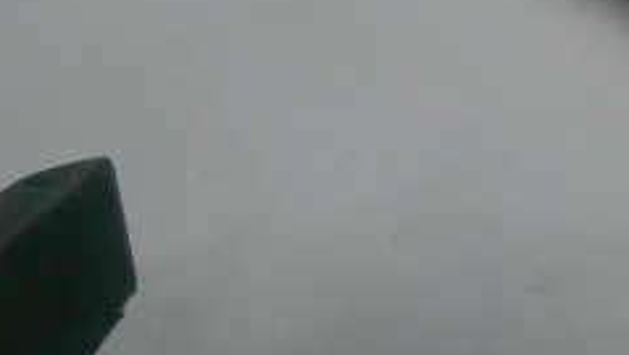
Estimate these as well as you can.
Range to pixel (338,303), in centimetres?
12.5 cm
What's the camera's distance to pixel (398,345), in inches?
4.6 in
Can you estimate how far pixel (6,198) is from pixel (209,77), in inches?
4.2 in
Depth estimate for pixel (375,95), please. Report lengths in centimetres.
17.0 cm
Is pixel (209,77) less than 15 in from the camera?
yes
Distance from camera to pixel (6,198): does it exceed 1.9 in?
yes
